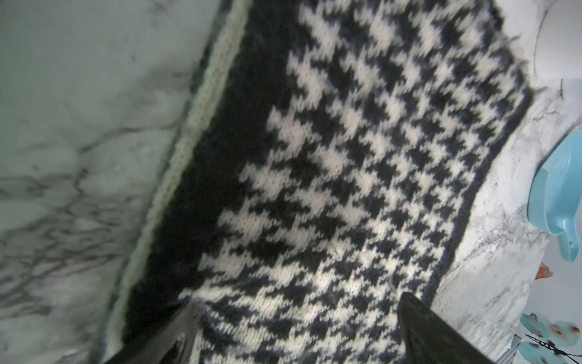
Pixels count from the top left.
Q: how far is the fabric at column 372, row 105 away from the gripper tips
A: It's 102 mm.
